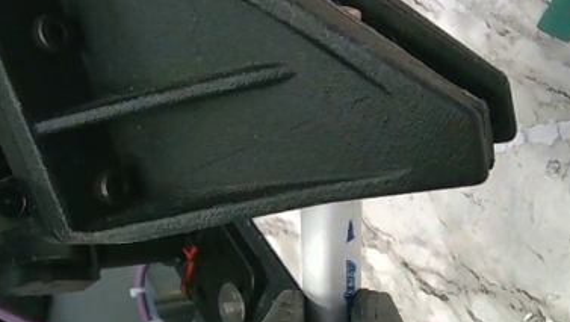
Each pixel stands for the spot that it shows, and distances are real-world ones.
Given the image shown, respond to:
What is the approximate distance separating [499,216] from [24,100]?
0.18 m

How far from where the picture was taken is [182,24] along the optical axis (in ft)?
0.39

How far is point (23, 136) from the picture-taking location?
4.93 inches

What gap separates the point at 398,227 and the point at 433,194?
0.086ft

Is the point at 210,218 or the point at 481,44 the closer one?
the point at 210,218

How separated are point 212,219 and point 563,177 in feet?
0.49

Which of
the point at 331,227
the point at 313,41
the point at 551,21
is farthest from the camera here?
the point at 551,21

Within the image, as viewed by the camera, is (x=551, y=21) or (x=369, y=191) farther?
(x=551, y=21)

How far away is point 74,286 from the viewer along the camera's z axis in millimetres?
398

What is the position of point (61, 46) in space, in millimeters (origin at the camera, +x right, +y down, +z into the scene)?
(-40, -20, 127)

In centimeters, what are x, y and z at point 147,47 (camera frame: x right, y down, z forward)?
(-2.4, -2.0, 12.4)

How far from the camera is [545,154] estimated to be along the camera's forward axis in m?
0.23

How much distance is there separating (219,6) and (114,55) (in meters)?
0.03

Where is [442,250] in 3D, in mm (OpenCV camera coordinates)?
(67, 38, 269)

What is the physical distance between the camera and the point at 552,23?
8.46 inches

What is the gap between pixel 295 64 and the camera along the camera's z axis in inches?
4.40

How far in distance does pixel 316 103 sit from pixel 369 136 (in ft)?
0.04

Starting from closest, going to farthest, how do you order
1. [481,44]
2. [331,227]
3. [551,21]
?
[331,227]
[551,21]
[481,44]

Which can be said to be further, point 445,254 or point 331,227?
point 445,254

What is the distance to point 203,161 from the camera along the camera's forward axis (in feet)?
0.42

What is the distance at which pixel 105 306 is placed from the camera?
59.6 cm

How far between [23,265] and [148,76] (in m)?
0.27

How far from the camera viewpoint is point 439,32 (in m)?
0.12
